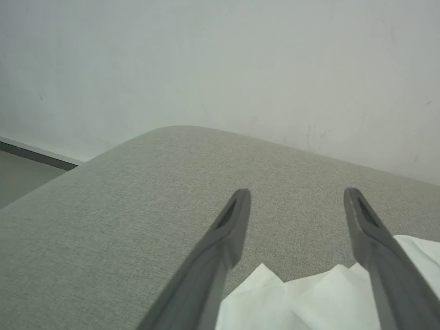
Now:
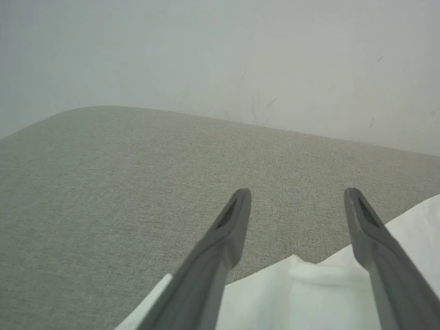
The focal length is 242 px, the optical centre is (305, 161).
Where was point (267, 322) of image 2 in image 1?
[332, 310]
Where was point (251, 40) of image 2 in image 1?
[314, 80]
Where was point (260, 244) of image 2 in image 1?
[324, 252]
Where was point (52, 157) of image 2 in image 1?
[165, 165]
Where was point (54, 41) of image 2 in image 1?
[156, 69]
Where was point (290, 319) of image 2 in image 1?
[348, 311]
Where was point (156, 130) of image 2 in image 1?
[237, 151]
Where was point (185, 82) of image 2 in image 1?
[254, 110]
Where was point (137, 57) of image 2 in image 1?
[219, 88]
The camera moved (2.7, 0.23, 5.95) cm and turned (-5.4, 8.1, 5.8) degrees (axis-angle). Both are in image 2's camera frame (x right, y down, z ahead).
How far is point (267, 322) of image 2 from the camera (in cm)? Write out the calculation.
Same point in image 1: (332, 310)
Lens distortion: small
Without the rotation = (332, 310) rotated by (5.4, -8.1, -5.8) degrees = (310, 277)
Parallax in y = 277 − 322 = -45 px
Pixels from centre = 277 − 161 = 116 px
Depth = (focal length × move down − pixels from centre × move ahead) / parallax = (242 × 0.23 − 116 × 5.95) / (-45) = (55.66 − 690.2) / (-45) = -634.54 / (-45) = 14.1 cm
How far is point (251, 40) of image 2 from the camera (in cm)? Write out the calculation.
Same point in image 1: (314, 80)
Lens distortion: small
Without the rotation = (314, 80) rotated by (5.4, -8.1, -5.8) degrees = (270, 54)
Parallax in x = 270 − 251 = 19 px
Pixels from centre = 270 − 305 = -35 px
Depth = (focal length × move right − pixels from centre × move ahead) / parallax = (242 × 2.7 − (-35) × 5.95) / 19 = (653.4 − (-208.25)) / 19 = 861.65 / 19 = 45.4 cm
